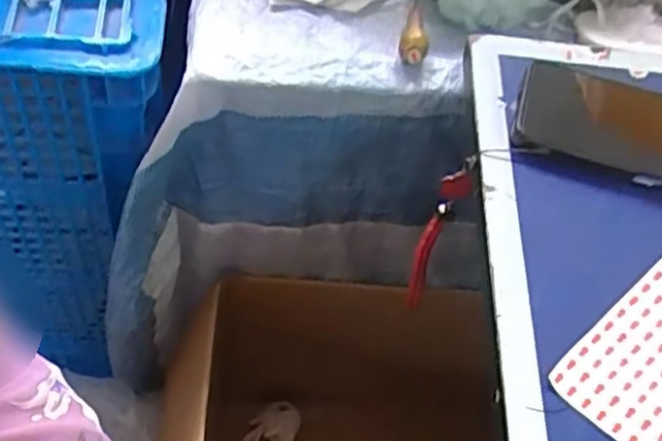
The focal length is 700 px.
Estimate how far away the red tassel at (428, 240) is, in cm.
52.1
